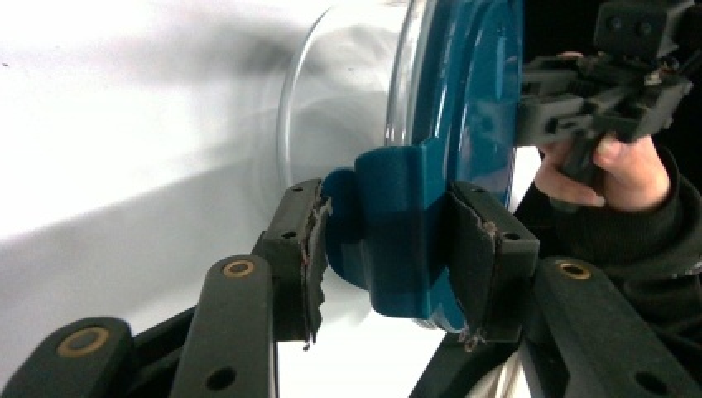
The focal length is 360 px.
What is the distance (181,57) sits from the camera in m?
0.149

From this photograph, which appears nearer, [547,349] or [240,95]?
[547,349]

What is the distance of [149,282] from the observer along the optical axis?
0.388ft

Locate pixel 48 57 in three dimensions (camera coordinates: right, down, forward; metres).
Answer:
(-0.097, -0.045, 0.114)

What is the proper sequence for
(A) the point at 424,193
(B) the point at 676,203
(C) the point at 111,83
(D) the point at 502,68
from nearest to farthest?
(A) the point at 424,193 < (C) the point at 111,83 < (D) the point at 502,68 < (B) the point at 676,203

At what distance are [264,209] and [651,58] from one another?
0.808ft

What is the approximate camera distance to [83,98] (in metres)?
0.118

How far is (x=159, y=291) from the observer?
4.72 inches

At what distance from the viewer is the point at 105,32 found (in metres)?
0.128

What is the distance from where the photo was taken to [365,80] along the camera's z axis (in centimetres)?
24.5

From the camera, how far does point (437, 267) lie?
103mm

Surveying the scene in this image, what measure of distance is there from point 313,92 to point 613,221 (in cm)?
26.2

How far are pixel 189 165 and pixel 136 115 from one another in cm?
2.5

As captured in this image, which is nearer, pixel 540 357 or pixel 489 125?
pixel 540 357

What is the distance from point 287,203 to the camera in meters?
0.093

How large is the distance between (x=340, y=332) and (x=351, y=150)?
0.103 metres

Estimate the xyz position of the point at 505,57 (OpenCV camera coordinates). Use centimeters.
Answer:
(7.0, -6.4, 16.2)
